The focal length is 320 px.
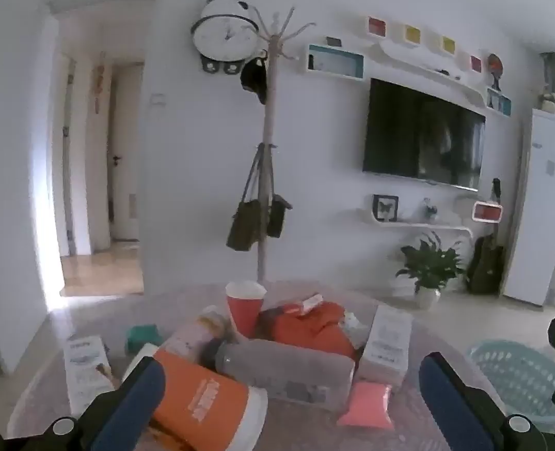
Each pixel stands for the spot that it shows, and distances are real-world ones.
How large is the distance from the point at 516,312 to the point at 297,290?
7.968 feet

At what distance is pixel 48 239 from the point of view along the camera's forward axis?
74.32 inches

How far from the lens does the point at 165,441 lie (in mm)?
208

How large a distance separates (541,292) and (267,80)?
270.9 centimetres

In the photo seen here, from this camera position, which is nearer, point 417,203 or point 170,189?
point 170,189

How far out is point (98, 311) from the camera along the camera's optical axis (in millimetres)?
1822

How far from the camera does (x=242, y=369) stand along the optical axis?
29.6 centimetres

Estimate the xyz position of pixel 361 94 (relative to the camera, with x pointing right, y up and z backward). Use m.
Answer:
(0.513, 0.838, -1.843)

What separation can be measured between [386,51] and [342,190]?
996 millimetres

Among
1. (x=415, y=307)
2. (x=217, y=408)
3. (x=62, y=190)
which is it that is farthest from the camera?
(x=62, y=190)

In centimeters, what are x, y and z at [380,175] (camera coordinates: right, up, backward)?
(67.0, 33.8, -200.2)

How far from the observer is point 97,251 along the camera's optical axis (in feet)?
9.994

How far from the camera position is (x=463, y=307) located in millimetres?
2070

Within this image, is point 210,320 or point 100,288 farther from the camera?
point 100,288

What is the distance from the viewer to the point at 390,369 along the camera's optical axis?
290 millimetres

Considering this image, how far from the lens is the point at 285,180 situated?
74.10 inches

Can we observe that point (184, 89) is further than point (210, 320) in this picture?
Yes

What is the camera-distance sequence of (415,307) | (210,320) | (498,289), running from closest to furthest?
(210,320), (415,307), (498,289)

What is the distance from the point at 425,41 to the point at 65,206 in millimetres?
3559

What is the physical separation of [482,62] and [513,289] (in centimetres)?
196.3

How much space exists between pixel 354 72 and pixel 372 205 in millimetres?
878

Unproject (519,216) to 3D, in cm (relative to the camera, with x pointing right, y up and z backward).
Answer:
(205.2, 15.8, -214.6)

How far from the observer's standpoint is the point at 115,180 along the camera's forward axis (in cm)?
325.5
